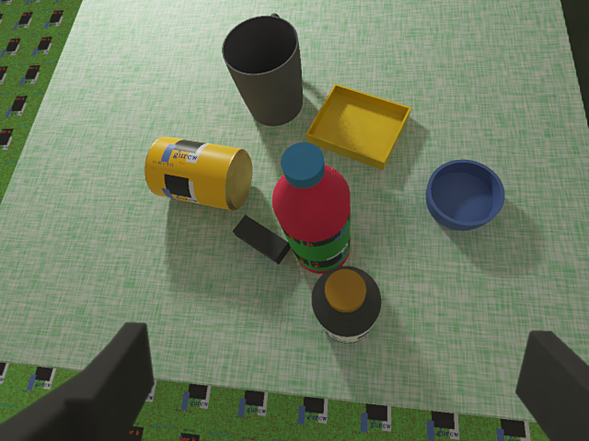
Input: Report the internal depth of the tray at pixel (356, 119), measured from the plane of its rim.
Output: roughly 1.6 centimetres
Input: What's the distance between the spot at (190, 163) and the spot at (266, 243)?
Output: roughly 12.5 centimetres
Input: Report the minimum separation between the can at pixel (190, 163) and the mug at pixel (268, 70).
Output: roughly 6.4 centimetres
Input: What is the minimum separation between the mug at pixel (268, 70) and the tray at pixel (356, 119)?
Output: roughly 3.0 centimetres
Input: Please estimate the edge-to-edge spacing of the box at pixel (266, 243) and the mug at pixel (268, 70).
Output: roughly 13.7 centimetres
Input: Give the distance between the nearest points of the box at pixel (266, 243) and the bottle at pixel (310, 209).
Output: roughly 0.3 centimetres
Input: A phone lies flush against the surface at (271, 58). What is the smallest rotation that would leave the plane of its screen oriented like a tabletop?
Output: roughly 86°
